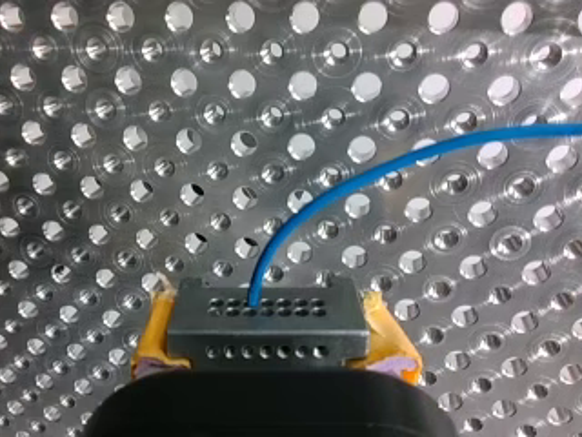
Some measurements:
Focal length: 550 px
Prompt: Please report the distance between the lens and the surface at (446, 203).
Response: 18.6 centimeters

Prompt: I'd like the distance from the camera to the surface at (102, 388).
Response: 24.7 centimeters

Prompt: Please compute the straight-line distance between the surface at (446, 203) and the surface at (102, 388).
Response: 17.3 centimeters

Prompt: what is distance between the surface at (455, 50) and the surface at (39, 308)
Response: 19.3 centimeters

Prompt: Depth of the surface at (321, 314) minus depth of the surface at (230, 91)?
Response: -6.5 centimeters

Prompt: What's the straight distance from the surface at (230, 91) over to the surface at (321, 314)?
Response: 9.4 centimeters

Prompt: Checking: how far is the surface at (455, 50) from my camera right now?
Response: 16.7 centimeters

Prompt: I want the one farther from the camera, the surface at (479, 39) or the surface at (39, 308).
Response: The surface at (39, 308)

